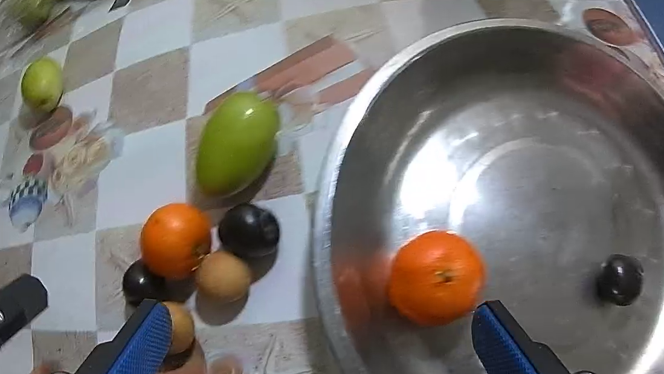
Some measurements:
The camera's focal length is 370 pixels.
If the small dark plum near x=620, y=279 and the smooth oval green mango were packed into a tray keeping their left-to-right order from the photo, which end would the smooth oval green mango go in, right or left?
left
Suppose I rotate this shot 90° clockwise to make it portrait. Will the brown russet-skinned fruit near x=224, y=276 sit higher or lower in the frame than the orange near x=437, y=276?
higher
To guide a person at the camera from the brown russet-skinned fruit near x=224, y=276 to the small dark plum near x=620, y=279, do I say go left or right?
right
From the viewpoint of someone looking back toward the camera, is the smaller dark fruit near x=142, y=283 on their right or left?
right
Which way, left or right in the image, would the orange near x=437, y=276 be shoved if the smooth oval green mango were pushed straight into it?
right
